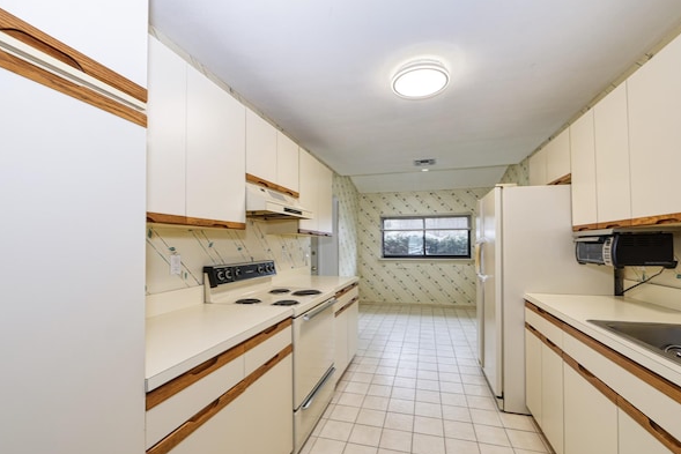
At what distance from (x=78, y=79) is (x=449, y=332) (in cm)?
433

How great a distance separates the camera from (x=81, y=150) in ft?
2.21

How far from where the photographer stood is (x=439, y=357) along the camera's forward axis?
310cm

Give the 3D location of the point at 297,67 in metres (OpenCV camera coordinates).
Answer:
(-0.28, -1.03, 1.92)

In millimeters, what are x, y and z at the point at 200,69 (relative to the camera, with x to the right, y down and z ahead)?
(-909, -1020, 1934)

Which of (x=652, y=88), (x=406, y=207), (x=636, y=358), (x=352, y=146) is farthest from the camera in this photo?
(x=406, y=207)

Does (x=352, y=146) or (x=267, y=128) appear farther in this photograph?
(x=352, y=146)

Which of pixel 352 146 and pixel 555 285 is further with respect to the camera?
pixel 352 146

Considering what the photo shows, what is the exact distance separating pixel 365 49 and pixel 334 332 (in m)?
2.00

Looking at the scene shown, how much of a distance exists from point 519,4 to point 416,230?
15.2 ft

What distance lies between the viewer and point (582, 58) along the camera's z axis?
1770 millimetres

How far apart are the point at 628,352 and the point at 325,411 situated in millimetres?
1844

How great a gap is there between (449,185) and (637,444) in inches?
187

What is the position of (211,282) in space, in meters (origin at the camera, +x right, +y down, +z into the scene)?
(-0.81, 0.35, 1.82)

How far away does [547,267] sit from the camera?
2.05 m

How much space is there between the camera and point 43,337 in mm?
592

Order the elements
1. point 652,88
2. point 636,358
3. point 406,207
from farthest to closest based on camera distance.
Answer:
point 406,207 > point 652,88 > point 636,358

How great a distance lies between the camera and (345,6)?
1423 mm

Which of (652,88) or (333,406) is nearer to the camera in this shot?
(652,88)

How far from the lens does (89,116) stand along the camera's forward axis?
0.70 m

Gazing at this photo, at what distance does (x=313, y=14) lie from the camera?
4.85 feet

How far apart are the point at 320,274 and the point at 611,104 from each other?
364 centimetres

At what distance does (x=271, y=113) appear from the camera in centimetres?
259
